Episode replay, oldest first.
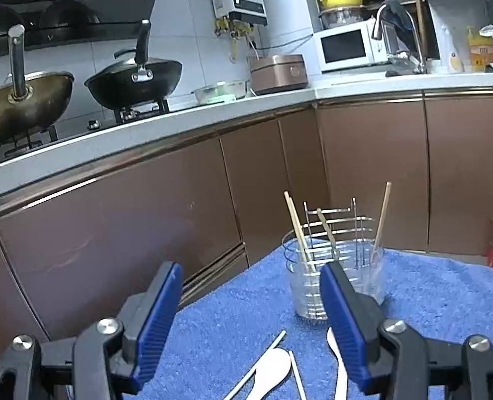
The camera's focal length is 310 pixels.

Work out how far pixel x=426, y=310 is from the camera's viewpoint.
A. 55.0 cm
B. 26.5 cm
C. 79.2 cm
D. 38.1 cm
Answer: D. 38.1 cm
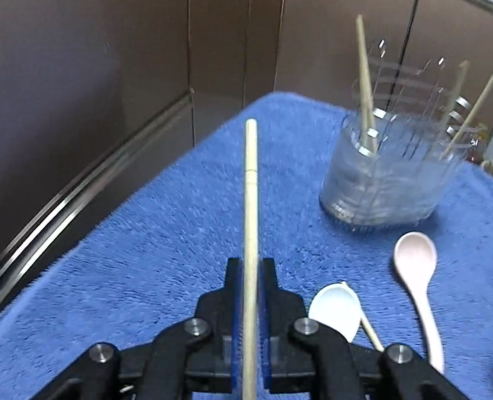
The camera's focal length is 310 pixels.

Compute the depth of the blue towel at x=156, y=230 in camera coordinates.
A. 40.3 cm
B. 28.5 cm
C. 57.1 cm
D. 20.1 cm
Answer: B. 28.5 cm
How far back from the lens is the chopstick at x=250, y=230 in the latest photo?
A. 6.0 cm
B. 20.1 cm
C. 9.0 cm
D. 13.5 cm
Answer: D. 13.5 cm
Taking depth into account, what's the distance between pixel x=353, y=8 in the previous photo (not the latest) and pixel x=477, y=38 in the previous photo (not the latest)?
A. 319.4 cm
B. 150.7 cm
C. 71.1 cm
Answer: C. 71.1 cm
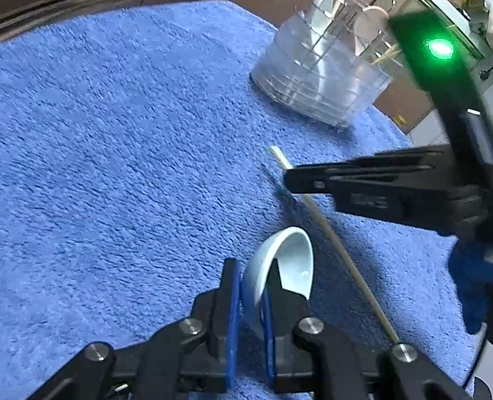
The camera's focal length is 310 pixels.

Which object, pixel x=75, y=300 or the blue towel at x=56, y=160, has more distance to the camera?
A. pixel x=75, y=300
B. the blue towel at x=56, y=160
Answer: B. the blue towel at x=56, y=160
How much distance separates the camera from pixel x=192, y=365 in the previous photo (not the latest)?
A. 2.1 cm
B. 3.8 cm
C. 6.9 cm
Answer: C. 6.9 cm
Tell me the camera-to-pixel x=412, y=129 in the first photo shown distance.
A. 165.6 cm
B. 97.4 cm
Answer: B. 97.4 cm
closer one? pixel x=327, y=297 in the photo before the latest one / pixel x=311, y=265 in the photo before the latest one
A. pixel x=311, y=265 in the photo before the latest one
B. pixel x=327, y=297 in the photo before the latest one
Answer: B. pixel x=327, y=297 in the photo before the latest one
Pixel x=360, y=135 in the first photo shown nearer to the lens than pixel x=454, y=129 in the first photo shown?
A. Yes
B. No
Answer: B. No
